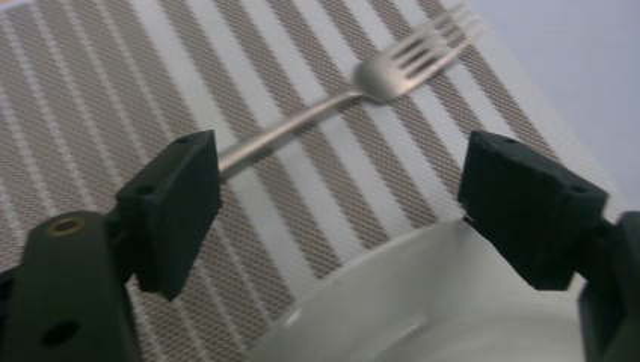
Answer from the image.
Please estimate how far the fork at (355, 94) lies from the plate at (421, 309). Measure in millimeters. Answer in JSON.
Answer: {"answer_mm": 98}
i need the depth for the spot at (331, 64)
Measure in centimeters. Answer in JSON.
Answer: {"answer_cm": 15.7}
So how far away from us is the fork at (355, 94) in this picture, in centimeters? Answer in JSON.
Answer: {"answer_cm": 15.5}
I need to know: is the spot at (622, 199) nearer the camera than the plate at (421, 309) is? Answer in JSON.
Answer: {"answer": false}
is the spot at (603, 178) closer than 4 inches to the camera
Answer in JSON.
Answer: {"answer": false}
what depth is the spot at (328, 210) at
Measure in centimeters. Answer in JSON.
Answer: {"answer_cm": 13.9}
